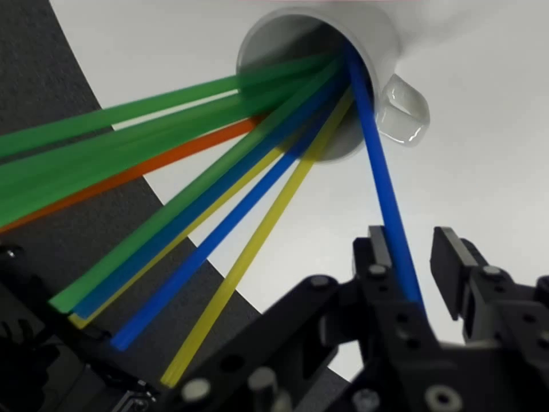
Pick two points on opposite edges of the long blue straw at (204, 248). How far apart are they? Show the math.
Actual size ≈ 18.0 cm
Endpoints: (115, 347), (330, 111)
Apparent size = √((330 − 115)² + (347 − 111)²) = 319 px
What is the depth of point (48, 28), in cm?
139.2
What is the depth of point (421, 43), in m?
0.29
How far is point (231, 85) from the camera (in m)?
0.22
